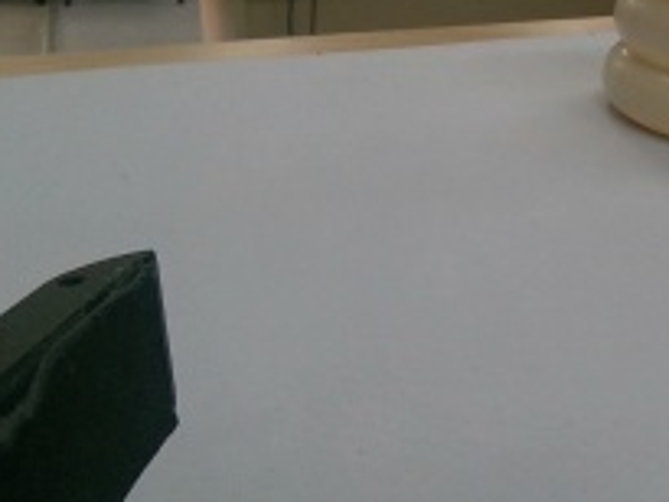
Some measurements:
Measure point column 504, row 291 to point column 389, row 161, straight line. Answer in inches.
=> approximately 4.1 inches
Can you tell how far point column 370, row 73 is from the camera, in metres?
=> approximately 0.413 metres
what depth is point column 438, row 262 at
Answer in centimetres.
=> approximately 24.9 centimetres
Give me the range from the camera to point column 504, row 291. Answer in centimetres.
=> approximately 23.4 centimetres
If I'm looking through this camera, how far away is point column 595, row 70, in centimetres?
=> approximately 42.3 centimetres
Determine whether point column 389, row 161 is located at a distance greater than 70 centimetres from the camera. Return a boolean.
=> false
